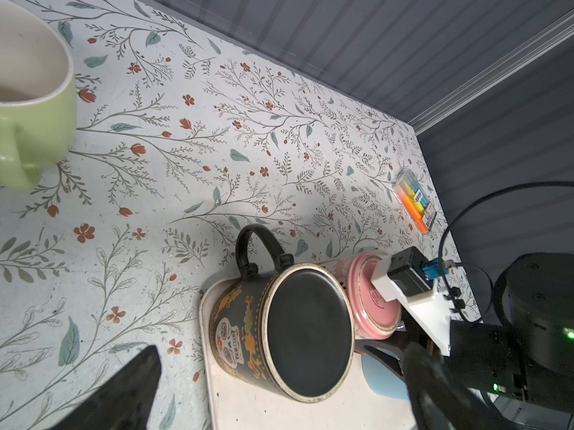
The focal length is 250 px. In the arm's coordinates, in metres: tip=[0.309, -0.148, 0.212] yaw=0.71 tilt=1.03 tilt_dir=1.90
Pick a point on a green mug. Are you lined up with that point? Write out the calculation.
Green mug: at (3, 81)
Going straight down, the gripper lands at: (174, 353)
Offset right in the image: about -0.182 m
Offset up in the image: about 0.195 m
Image right, in the arm's axes = (cos(yaw), sin(yaw)) = (cos(0.71), sin(0.71)) = (0.758, 0.652)
Image up, in the arm's axes = (-sin(yaw), cos(yaw)) = (-0.652, 0.758)
Move = offset right * image right + offset up * image up = -0.182 * (0.758, 0.652) + 0.195 * (-0.652, 0.758) = (-0.265, 0.029) m
New position = tip + move = (0.309, -0.148) + (-0.265, 0.029) = (0.044, -0.119) m
Length of the move = sqrt((-0.265)^2 + 0.029^2) = 0.267 m
Lined up (within 0.02 m)? 0.267 >= 0.02, so no
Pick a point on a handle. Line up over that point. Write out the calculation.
Handle: at (282, 258)
Going straight down, the gripper lands at: (174, 353)
Offset right in the image: about 0.060 m
Offset up in the image: about 0.073 m
Image right, in the arm's axes = (cos(yaw), sin(yaw)) = (cos(0.71), sin(0.71)) = (0.758, 0.652)
Image up, in the arm's axes = (-sin(yaw), cos(yaw)) = (-0.652, 0.758)
Move = offset right * image right + offset up * image up = 0.060 * (0.758, 0.652) + 0.073 * (-0.652, 0.758) = (-0.002, 0.094) m
New position = tip + move = (0.309, -0.148) + (-0.002, 0.094) = (0.307, -0.054) m
Length of the move = sqrt((-0.002)^2 + 0.094^2) = 0.094 m
Lined up already (within 0.02 m)? 0.094 >= 0.02, so no
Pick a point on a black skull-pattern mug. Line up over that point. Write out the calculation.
Black skull-pattern mug: at (282, 322)
Going straight down, the gripper lands at: (174, 353)
Offset right in the image: about 0.055 m
Offset up in the image: about 0.021 m
Image right, in the arm's axes = (cos(yaw), sin(yaw)) = (cos(0.71), sin(0.71)) = (0.758, 0.652)
Image up, in the arm's axes = (-sin(yaw), cos(yaw)) = (-0.652, 0.758)
Move = offset right * image right + offset up * image up = 0.055 * (0.758, 0.652) + 0.021 * (-0.652, 0.758) = (0.028, 0.052) m
New position = tip + move = (0.309, -0.148) + (0.028, 0.052) = (0.337, -0.096) m
Length of the move = sqrt(0.028^2 + 0.052^2) = 0.059 m
Lined up already (within 0.02 m)? 0.059 >= 0.02, so no
